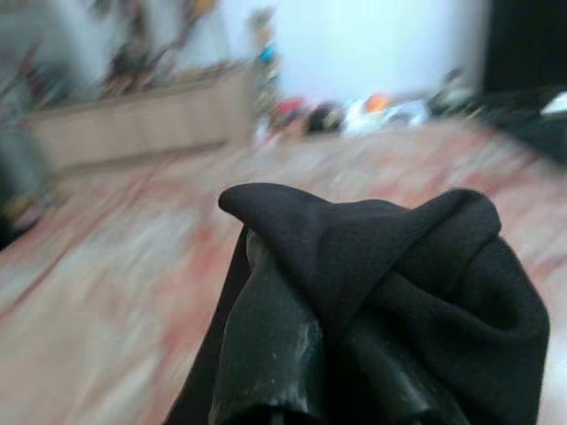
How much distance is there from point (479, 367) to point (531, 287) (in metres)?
0.019

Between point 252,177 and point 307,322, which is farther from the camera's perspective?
point 252,177

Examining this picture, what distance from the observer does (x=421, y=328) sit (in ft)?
0.204

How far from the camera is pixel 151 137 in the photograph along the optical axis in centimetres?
106.9

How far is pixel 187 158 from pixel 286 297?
32.14 inches

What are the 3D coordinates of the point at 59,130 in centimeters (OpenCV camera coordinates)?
(-69.8, -26.3, 107.4)

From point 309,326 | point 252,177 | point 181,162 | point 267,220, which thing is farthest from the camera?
point 181,162

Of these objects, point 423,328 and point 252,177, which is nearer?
point 423,328

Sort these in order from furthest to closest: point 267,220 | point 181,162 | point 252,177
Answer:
point 181,162, point 252,177, point 267,220

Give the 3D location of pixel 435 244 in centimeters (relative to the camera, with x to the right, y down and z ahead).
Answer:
(2.9, 0.6, 7.0)

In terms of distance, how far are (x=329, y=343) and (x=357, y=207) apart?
0.040 metres

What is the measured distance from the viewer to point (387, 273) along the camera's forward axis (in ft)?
0.213

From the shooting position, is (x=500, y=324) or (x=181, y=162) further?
(x=181, y=162)

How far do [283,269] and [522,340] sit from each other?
46mm

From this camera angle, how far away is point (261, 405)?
0.064 metres

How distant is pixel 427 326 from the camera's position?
6.2 centimetres

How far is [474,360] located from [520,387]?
0.036 ft

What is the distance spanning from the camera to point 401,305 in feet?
0.205

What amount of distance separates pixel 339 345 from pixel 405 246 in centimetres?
2.3

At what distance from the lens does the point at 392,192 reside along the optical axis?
0.472 meters

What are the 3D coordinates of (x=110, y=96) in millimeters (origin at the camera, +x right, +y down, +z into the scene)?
(-519, -350, 1029)

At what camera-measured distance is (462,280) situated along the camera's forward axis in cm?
6.8

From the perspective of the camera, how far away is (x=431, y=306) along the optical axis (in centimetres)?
6.3
